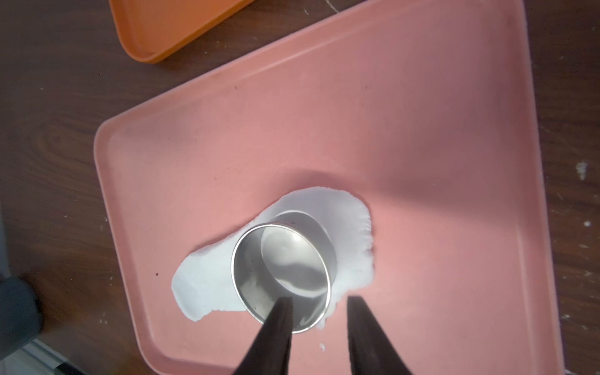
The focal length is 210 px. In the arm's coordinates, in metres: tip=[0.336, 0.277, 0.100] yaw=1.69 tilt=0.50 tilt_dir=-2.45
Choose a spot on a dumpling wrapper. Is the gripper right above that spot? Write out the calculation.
Dumpling wrapper: pixel (351, 234)
Where the gripper would land: (333, 250)
Error right in the picture ≈ 0.015 m
Error up in the picture ≈ 0.012 m
Picture right, in the arm's axes = (cos(yaw), sin(yaw)) = (cos(1.69), sin(1.69)) = (-0.119, 0.993)
Picture up, in the arm's axes = (-sin(yaw), cos(yaw)) = (-0.993, -0.119)
Move = error right × picture right + error up × picture up = 0.015 × (-0.119, 0.993) + 0.012 × (-0.993, -0.119) = (-0.014, 0.013) m
Target = tip + move = (0.336, 0.277) + (-0.014, 0.013) = (0.322, 0.290) m
Distance to move = √((-0.014)² + 0.013²) = 0.019 m
Lined up (within 0.02 m)? 0.019 < 0.02, so yes
